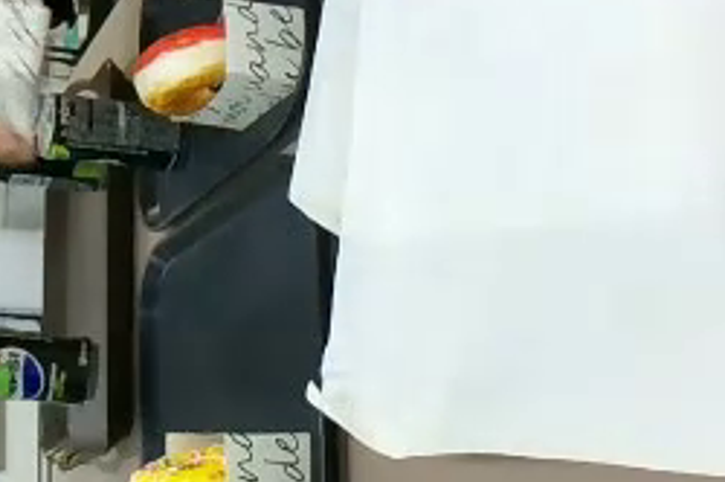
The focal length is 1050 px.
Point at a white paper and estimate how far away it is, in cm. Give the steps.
Pixel: (268, 466)
Endpoints: (227, 477), (308, 477)
Span in pixels = 308 - 227 = 81 px
Actual span ≈ 4.7 cm
Distance from the camera = focal length × actual span / span in pixels = 1050 × 4.7 / 81 = 60.9 cm
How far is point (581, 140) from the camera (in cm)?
37.8
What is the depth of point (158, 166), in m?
0.895
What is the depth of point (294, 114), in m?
0.652
